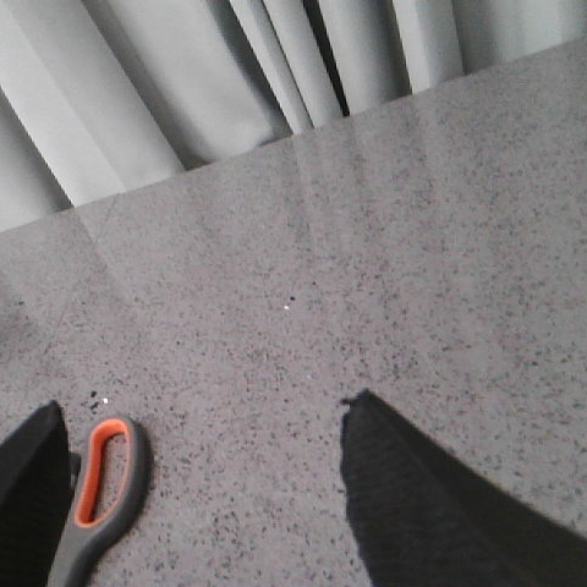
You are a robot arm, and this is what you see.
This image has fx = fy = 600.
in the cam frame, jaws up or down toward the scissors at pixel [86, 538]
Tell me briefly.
Down, toward the scissors at pixel [86, 538].
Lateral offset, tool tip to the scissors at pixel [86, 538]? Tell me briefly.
Best guess: 0.053 metres left.
